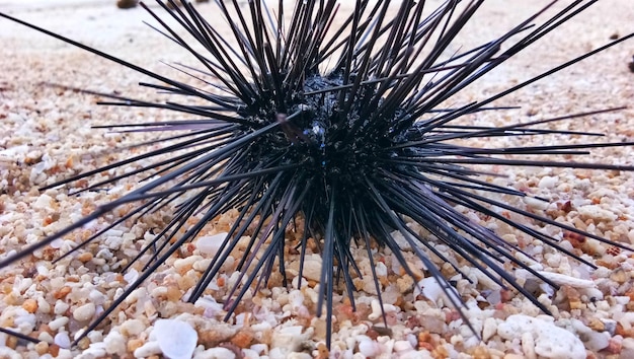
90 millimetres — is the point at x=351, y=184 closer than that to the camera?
No

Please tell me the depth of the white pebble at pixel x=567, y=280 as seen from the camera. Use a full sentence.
The camera is separated from the white pebble at pixel x=567, y=280 by 242 millimetres.

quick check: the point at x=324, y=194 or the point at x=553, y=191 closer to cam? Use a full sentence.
Between the point at x=553, y=191 and the point at x=324, y=194, the nearer to the camera turns out to be the point at x=324, y=194.

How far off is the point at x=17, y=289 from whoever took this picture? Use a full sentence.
The image puts the point at x=17, y=289 at a depth of 243 millimetres.

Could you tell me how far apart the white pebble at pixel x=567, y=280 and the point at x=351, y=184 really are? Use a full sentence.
The actual distance between the white pebble at pixel x=567, y=280 and the point at x=351, y=184 is close to 71 millimetres.

